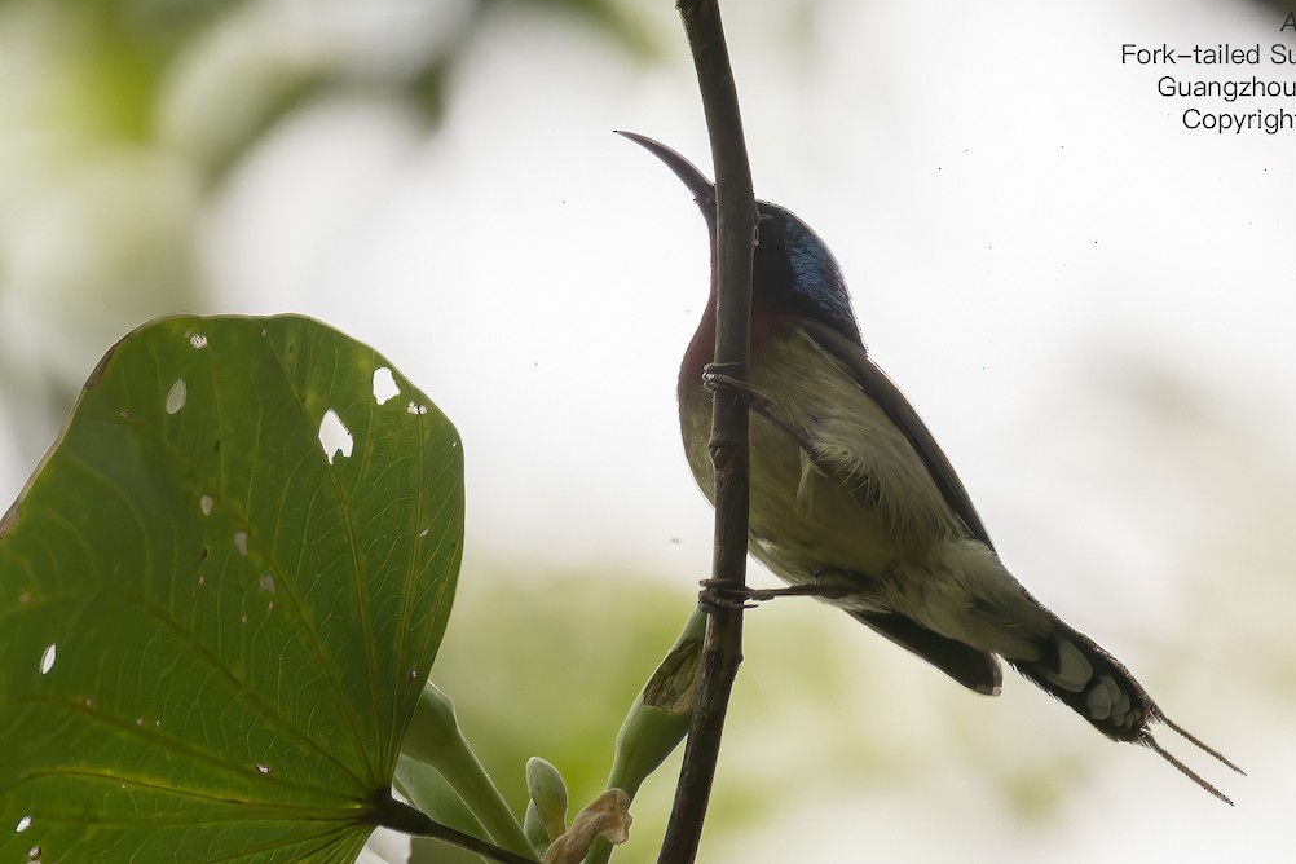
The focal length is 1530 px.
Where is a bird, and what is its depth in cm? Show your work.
Location: (878, 494)
Edges: (618, 131), (1228, 802)
Apparent size = √((1228 - 618)² + (802 - 131)²) = 907 px
Physical size ≈ 9.8 cm
Depth = focal length · physical size / apparent size = 1530 · 9.8 / 907 = 16.5 cm
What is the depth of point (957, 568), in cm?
16.4
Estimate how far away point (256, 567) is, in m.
0.11
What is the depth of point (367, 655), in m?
0.11
